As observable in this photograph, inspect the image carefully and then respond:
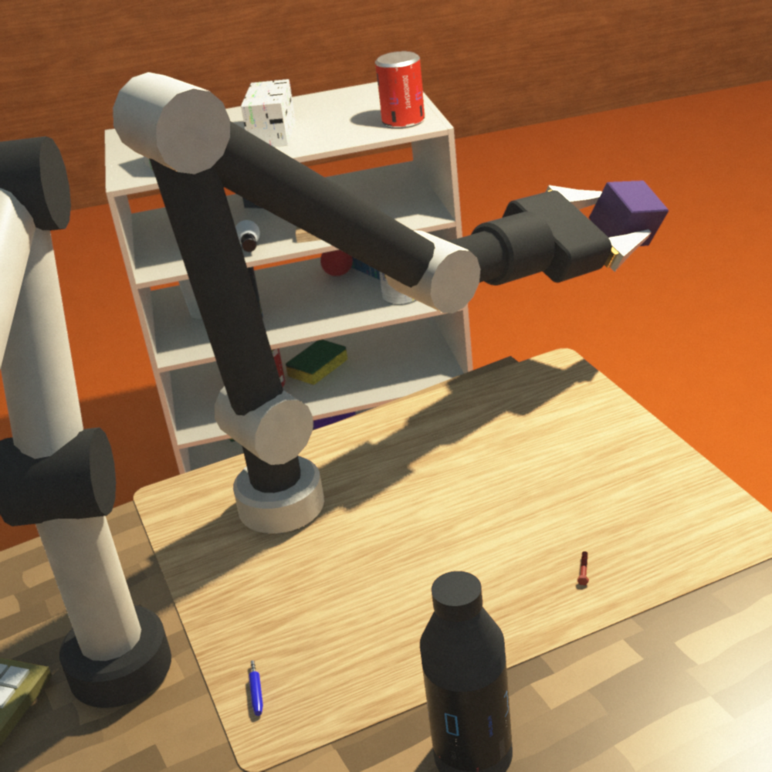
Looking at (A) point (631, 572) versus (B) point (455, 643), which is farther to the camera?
(A) point (631, 572)

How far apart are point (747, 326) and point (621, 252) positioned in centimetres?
189.1

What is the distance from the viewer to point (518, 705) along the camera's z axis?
30.39 inches

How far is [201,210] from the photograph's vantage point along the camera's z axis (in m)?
0.795

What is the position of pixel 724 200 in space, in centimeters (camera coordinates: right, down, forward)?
(105.1, -57.6, 346.4)

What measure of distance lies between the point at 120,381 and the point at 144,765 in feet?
7.404

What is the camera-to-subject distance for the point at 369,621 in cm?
85.4

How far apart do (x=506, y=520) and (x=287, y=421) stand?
20.2 cm

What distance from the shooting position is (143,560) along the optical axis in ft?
3.102

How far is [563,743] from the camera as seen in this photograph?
741mm

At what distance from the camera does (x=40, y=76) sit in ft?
12.234

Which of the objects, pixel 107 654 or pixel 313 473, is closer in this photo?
pixel 107 654

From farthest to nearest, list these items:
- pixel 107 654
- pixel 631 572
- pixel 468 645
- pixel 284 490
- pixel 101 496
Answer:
pixel 284 490
pixel 631 572
pixel 107 654
pixel 101 496
pixel 468 645

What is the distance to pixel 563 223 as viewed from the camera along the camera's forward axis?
1060 mm

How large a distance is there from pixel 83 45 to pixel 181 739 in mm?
3350

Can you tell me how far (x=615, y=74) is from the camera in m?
4.171

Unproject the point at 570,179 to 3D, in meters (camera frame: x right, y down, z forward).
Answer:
(0.615, -0.690, 3.730)
